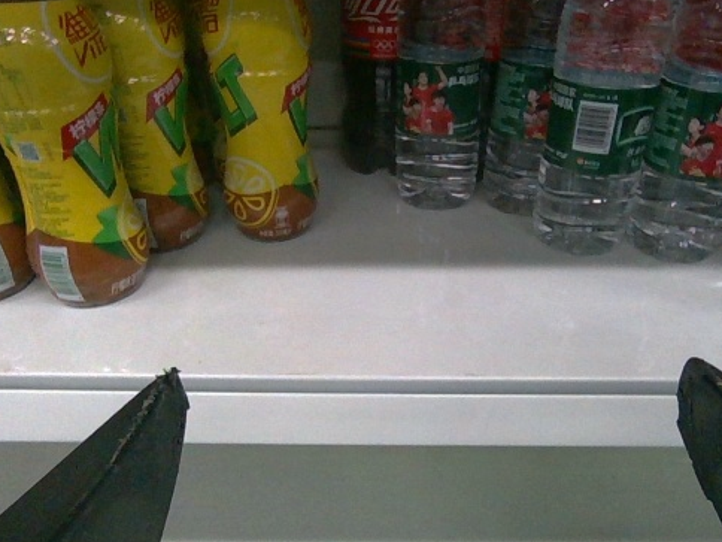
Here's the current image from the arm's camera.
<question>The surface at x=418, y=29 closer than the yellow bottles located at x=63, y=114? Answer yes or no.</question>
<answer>No</answer>
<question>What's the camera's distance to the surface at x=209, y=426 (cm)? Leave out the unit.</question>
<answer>31.0</answer>
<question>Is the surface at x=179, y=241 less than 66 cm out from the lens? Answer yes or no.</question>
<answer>Yes</answer>
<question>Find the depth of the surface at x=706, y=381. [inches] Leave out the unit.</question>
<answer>3.6</answer>
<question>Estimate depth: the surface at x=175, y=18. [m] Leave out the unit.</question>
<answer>0.357</answer>
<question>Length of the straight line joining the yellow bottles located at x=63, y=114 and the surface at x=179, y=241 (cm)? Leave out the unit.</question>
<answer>13.2</answer>
